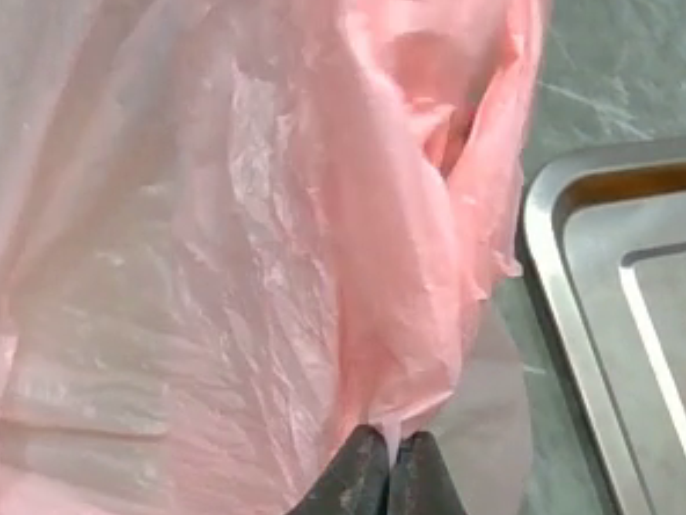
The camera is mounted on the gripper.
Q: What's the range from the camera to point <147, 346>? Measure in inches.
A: Depth: 6.4 inches.
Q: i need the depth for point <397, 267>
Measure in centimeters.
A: The camera is 13.6 centimeters from point <397, 267>.
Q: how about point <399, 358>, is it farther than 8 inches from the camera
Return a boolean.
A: False
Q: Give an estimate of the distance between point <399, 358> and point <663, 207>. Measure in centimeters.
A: It's about 28.9 centimeters.
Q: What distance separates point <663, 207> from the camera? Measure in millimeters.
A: Depth: 396 millimeters.
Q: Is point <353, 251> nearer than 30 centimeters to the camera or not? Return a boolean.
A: True
